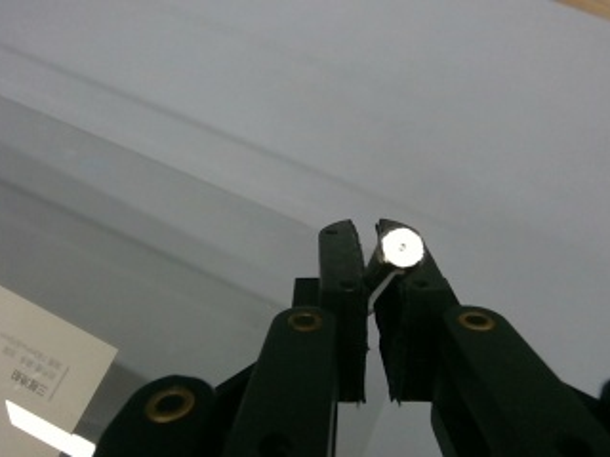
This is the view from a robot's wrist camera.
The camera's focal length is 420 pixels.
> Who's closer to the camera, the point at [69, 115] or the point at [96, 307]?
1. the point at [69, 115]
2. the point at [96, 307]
2
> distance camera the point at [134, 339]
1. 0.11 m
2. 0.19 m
2
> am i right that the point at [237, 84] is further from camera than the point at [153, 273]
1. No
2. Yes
2
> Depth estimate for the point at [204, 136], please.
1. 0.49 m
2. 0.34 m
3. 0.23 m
3
